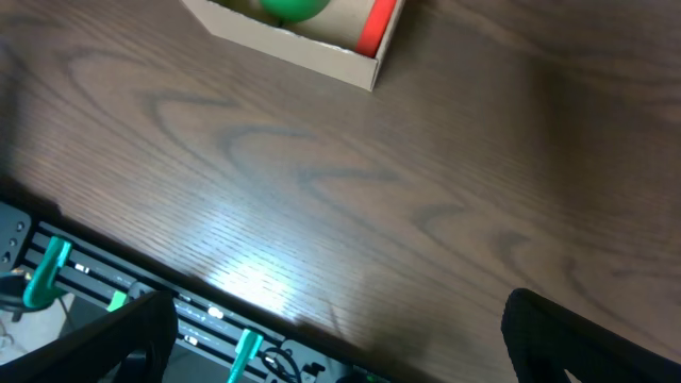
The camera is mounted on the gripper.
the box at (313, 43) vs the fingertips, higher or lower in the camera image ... Higher
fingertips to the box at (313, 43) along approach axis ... 24 centimetres
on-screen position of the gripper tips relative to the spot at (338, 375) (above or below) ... Above
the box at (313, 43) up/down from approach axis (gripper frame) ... Up by 6 centimetres
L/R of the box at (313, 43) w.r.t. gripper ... Left
